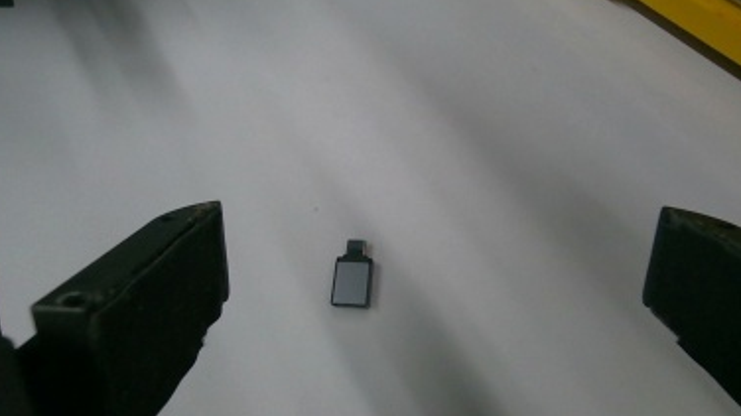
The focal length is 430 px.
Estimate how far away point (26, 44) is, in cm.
25.3
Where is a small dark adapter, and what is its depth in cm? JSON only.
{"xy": [353, 278], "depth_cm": 16.4}
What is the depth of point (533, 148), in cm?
19.0
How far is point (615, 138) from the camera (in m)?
0.188
